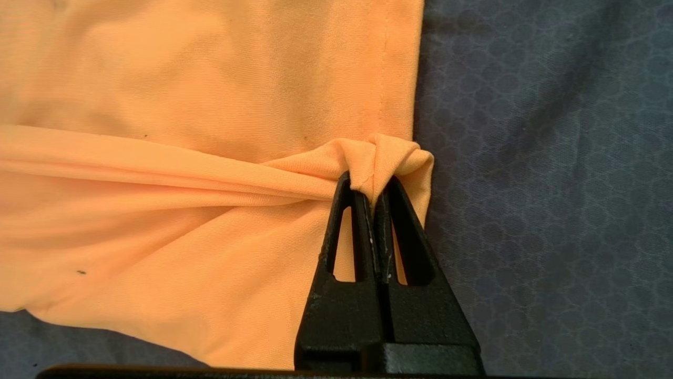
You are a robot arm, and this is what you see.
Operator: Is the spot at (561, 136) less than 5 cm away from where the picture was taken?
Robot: no
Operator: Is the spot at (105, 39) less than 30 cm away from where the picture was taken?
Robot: yes
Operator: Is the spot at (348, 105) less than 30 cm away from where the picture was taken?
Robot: yes
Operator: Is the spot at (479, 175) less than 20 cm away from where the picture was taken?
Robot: yes
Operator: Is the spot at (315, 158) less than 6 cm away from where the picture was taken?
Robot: no
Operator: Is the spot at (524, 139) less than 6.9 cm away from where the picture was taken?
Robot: no
